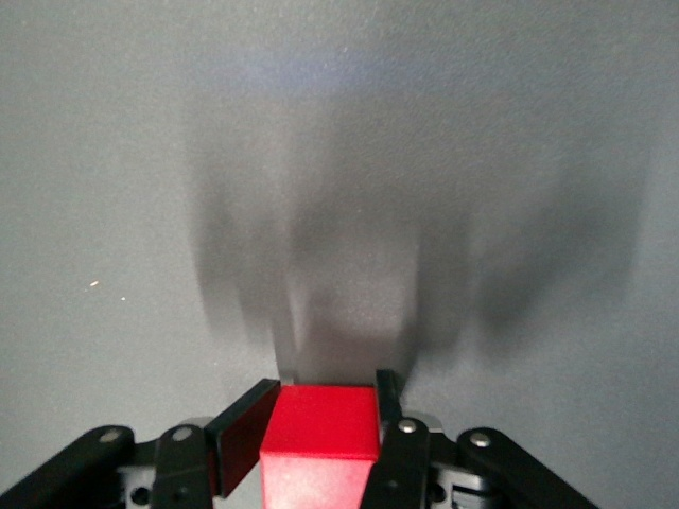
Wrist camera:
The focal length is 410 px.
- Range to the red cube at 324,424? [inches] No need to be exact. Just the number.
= 5
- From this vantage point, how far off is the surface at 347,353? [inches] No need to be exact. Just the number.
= 6
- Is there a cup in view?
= No, there is no cup in view.
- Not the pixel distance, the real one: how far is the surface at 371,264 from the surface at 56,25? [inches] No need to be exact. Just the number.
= 5
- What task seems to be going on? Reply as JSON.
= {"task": "gripping a red block"}
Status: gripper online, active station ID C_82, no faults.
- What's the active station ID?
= C_82
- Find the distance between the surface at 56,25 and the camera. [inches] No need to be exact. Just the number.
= 5
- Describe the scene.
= A black two-fingered gripper has a red block between its fingers at the bottom of the view. Behind it is a plain grey surface with soft, overlapping shadows and a couple of tiny specks on the left.
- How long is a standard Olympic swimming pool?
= A standard Olympic swimming pool is 50 metres long.
